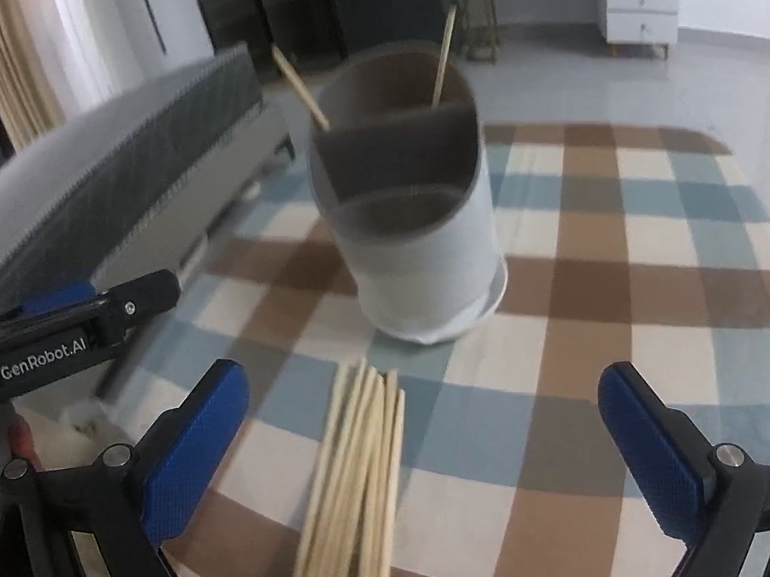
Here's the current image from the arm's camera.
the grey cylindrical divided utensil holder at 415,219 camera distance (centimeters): 24.6
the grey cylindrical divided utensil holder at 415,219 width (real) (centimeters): 10.1
